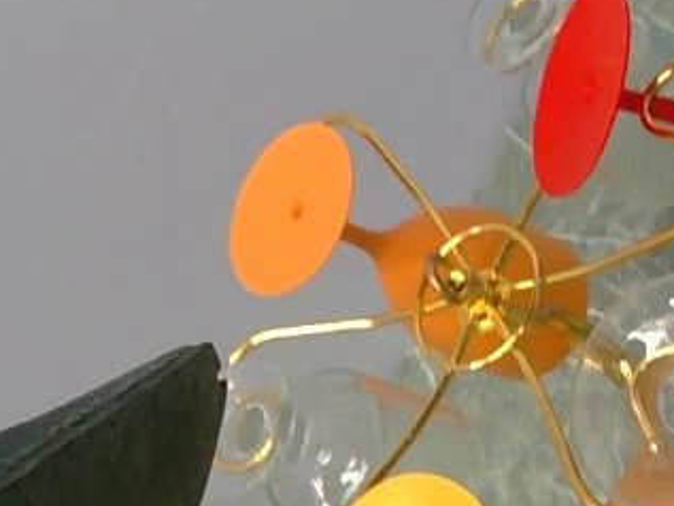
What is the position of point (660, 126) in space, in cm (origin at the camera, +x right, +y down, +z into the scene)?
(11.2, -4.4, 30.6)

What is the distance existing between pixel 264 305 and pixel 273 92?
6.40 inches

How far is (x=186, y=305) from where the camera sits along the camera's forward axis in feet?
2.289

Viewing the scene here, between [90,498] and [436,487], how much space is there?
186 millimetres

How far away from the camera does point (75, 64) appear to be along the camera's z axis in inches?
24.04

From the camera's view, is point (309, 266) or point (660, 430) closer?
point (660, 430)

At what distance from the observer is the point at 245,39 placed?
26.21 inches

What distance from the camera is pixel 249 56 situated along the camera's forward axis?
0.672 metres

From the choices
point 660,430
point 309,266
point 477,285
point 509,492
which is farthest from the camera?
point 509,492

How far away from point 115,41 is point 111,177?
0.088 metres

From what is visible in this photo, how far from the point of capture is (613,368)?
0.840ft

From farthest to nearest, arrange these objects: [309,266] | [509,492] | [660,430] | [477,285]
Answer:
[509,492], [309,266], [477,285], [660,430]

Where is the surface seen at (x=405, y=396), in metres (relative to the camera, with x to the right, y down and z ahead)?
(0.031, 0.063, 0.403)

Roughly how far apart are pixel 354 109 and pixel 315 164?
1.135ft

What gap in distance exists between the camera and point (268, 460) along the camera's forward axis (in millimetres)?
350

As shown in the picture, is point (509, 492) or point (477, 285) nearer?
point (477, 285)

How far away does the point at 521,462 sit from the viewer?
0.675 m

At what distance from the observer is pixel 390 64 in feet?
2.417

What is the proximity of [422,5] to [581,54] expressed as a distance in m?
0.463

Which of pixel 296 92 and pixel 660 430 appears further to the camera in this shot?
pixel 296 92

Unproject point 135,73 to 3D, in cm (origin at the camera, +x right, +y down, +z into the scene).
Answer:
(-12.6, -11.6, 63.1)

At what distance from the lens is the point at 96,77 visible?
61.9 centimetres

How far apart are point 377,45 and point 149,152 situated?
0.641 ft
